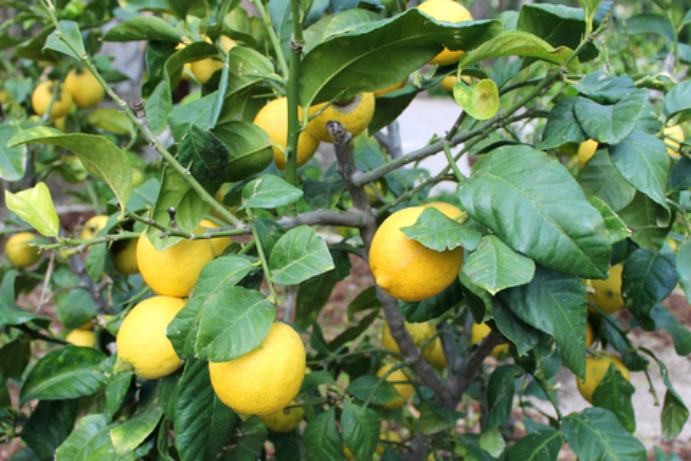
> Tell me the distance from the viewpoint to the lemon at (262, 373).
Approx. 19.2 in.
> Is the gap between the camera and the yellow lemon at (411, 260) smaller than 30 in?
Yep.
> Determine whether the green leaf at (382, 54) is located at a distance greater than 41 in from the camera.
Nope.
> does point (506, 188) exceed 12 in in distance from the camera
Yep.
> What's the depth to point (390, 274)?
Approx. 19.5 in.
